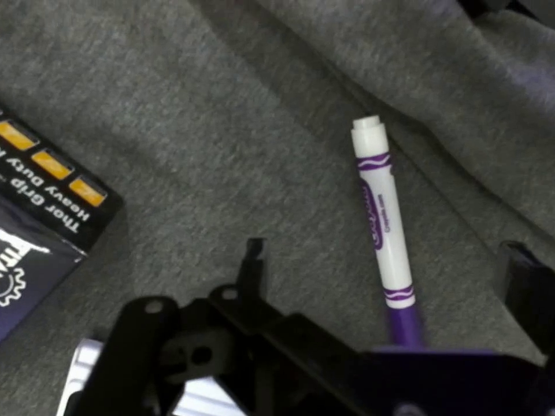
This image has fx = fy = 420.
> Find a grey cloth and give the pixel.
[197, 144]
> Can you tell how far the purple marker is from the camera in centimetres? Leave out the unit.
19.9
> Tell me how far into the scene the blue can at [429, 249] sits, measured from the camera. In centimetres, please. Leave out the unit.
not in frame
